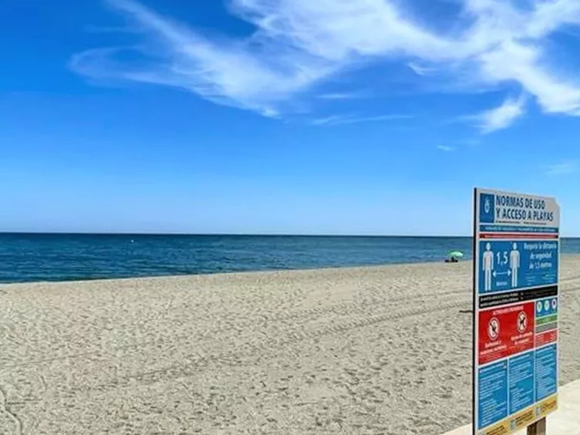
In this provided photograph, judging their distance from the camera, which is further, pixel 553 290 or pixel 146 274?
pixel 146 274

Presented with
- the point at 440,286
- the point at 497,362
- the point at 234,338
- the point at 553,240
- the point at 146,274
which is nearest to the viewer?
the point at 497,362

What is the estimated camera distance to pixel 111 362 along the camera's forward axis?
26.4 ft

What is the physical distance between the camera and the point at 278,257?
53.8m

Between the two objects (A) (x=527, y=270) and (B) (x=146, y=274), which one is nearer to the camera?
(A) (x=527, y=270)

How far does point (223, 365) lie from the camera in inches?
303

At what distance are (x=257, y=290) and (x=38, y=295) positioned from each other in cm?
614

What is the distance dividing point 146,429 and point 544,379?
415 cm

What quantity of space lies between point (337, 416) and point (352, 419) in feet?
0.51

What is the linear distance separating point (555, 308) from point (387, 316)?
9.97 meters

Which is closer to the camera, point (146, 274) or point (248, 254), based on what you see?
point (146, 274)

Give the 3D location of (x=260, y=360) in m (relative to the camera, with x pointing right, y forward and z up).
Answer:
(-0.37, 7.93, -1.93)

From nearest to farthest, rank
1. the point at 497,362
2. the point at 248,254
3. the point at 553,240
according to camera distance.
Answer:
the point at 497,362 → the point at 553,240 → the point at 248,254

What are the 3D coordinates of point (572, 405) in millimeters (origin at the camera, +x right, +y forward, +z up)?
(1532, 3054, -1020)

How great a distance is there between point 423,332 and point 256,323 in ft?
10.6

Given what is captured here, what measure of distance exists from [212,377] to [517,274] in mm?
5749

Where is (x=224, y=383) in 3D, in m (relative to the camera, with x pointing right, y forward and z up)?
(-0.73, 6.73, -1.90)

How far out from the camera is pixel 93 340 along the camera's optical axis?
381 inches

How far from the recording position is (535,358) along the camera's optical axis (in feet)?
6.24

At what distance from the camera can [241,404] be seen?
19.3 feet

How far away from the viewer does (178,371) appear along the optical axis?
7.42m

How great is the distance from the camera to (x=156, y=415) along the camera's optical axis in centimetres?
565

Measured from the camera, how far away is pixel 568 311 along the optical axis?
1187 centimetres
